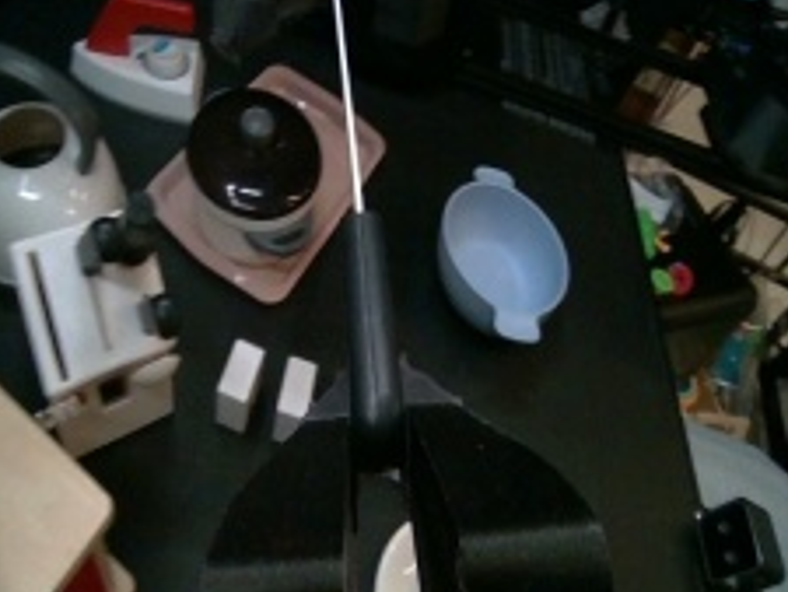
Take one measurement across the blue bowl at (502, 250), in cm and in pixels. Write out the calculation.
Actual span ≈ 11.5 cm
Opposite edges: (455, 308), (544, 219)
Span in the image = √((544 − 455)² + (308 − 219)²) = 126 px
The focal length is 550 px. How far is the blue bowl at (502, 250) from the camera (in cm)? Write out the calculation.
Distance = focal length × actual span / span in the image = 550 × 11.5 / 126 = 50.2 cm
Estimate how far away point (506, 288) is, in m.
0.503
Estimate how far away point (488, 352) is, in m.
0.481
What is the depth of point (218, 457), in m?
0.385
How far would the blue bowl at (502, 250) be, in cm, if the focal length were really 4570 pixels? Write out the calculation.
Distance = focal length × actual span / span in the image = 4570 × 11.5 / 126 = 417.1 cm
